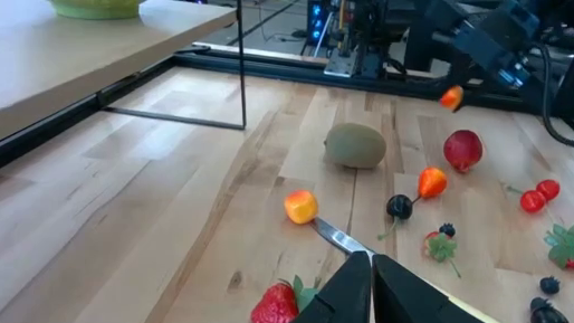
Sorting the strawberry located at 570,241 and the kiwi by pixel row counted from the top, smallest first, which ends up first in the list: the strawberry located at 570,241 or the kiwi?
The kiwi
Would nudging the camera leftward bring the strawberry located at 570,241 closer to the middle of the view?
No
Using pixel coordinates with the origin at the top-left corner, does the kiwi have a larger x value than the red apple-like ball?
No
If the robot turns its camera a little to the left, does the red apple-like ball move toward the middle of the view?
No
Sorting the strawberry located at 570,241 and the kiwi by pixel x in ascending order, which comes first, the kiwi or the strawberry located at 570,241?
The kiwi
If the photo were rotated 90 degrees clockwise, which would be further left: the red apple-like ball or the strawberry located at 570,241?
The strawberry
